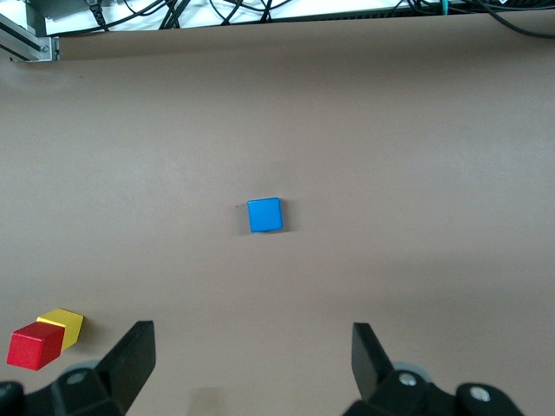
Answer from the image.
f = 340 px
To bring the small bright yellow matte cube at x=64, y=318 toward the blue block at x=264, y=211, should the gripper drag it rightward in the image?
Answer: Yes.
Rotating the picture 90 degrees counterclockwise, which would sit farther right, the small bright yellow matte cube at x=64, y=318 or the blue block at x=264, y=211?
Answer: The small bright yellow matte cube.
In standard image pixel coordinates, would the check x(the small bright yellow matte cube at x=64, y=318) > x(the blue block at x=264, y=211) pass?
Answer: No.
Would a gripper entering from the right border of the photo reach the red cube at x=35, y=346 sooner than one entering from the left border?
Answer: No.
